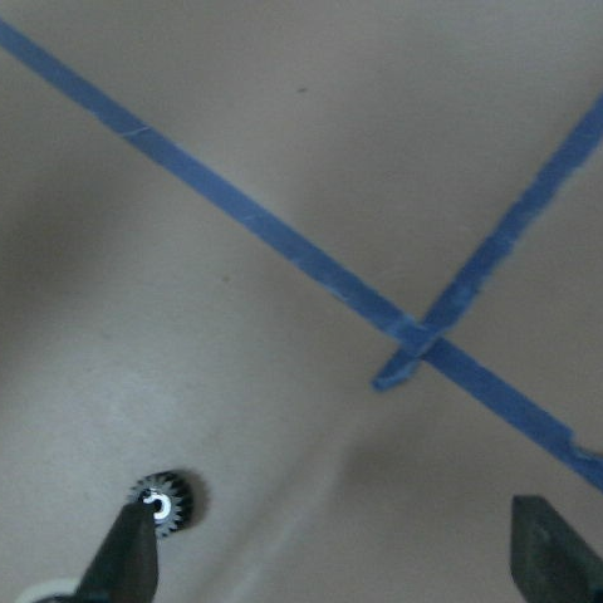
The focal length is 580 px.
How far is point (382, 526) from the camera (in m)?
0.19
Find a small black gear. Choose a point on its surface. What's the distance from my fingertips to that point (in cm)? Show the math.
Where the fingertips would meet: at (329, 511), depth: about 16.0 cm
Small black gear: at (165, 490), depth: about 21.0 cm
Ahead = object depth - fingertip depth = 21.0 - 16.0 = 5.0 cm
Right of the fingertips: about -5.5 cm
Down from the fingertips: about 1.0 cm
Distance = sqrt(ahead^2 + right^2 + down^2) = sqrt(5.0^2 + (-5.5)^2 + 1.0^2) = 7.5 cm
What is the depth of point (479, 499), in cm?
18.6
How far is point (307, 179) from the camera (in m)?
0.21
